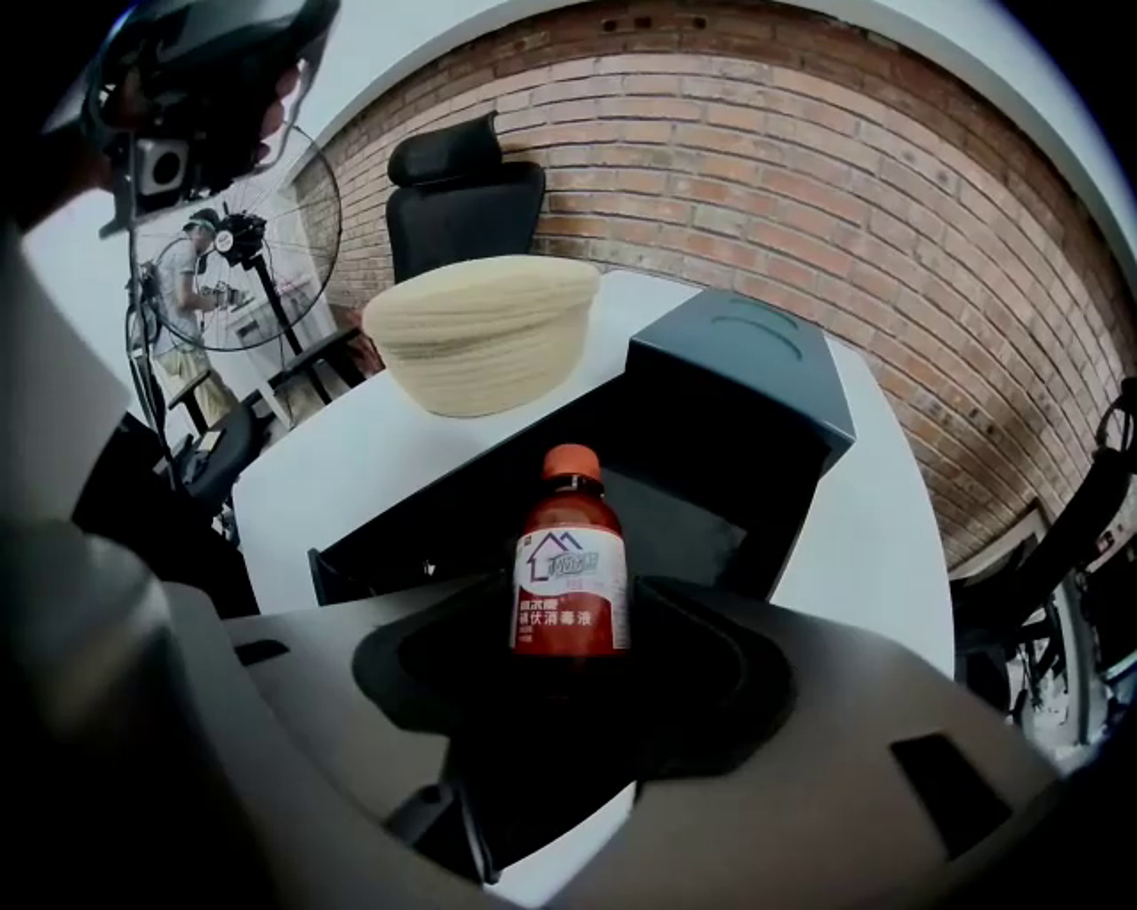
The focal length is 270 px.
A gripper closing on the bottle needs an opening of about 4.2 cm.
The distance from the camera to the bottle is 9.2 cm.
